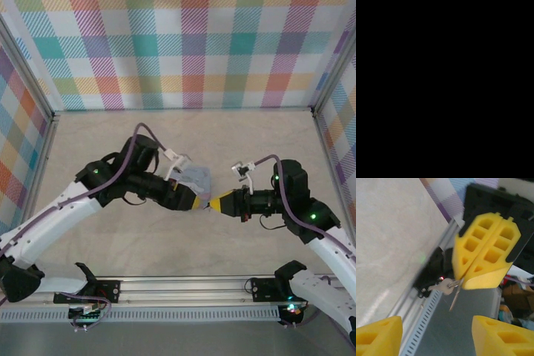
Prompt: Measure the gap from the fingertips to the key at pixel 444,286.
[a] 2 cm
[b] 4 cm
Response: b

